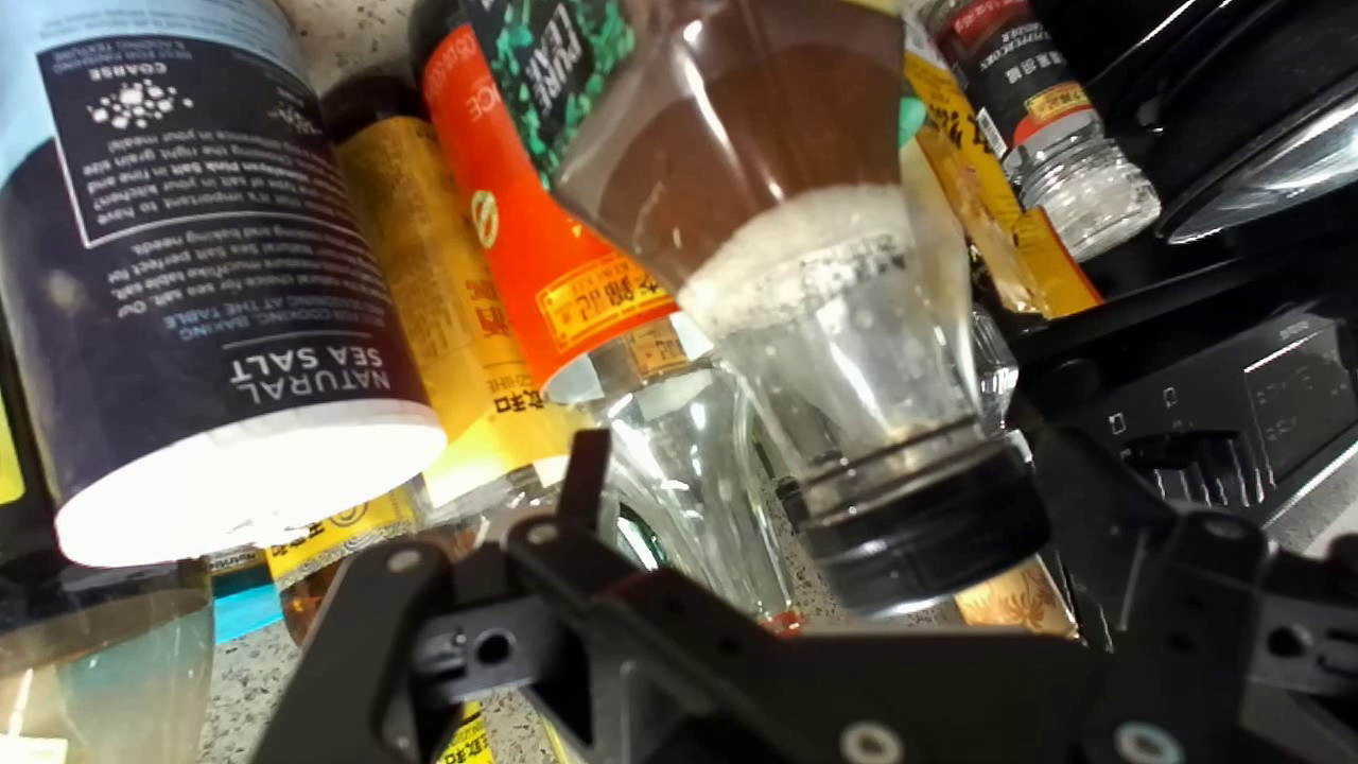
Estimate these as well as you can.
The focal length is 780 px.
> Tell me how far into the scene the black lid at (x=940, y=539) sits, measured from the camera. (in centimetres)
12.1 centimetres
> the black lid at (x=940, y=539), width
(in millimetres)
17 millimetres
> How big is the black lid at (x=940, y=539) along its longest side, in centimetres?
3.8 centimetres
